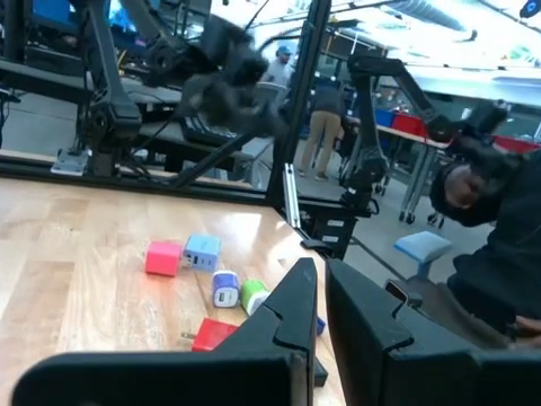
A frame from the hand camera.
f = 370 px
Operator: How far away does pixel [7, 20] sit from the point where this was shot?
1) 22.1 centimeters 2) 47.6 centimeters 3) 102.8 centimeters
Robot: 3
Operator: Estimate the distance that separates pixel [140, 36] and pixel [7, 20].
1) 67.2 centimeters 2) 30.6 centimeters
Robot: 1
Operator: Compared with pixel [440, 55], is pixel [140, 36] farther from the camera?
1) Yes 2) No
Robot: 2
